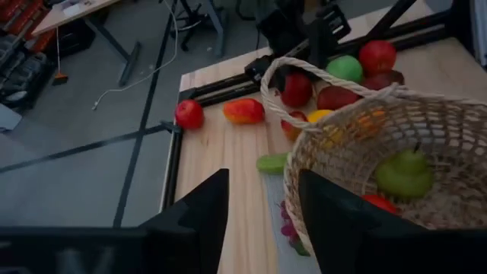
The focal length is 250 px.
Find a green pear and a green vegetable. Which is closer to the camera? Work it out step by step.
Green pear: pixel (403, 171), depth ≈ 38.4 cm
Green vegetable: pixel (271, 163), depth ≈ 53.3 cm
Depths: 38.4 < 53.3
Closer: green pear
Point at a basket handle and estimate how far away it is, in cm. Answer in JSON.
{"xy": [307, 125], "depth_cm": 34.9}
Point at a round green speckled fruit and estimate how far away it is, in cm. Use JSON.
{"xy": [344, 68], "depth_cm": 57.0}
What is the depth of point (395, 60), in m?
0.572
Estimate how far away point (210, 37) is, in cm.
256.9
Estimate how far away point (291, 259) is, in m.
0.448
